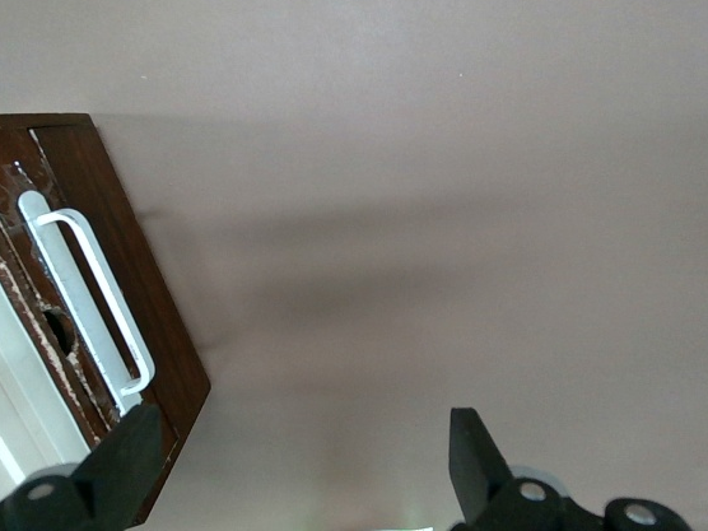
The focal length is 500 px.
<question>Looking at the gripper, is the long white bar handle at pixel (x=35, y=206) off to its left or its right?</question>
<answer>left</answer>
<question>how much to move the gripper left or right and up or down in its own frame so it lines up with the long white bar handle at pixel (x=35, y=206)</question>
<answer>left: 22.9 cm / up: 3.4 cm</answer>
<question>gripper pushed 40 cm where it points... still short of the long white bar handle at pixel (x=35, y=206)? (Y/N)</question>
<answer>N</answer>
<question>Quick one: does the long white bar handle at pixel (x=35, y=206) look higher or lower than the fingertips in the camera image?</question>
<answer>higher</answer>
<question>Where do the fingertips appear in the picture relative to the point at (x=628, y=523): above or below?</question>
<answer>above</answer>
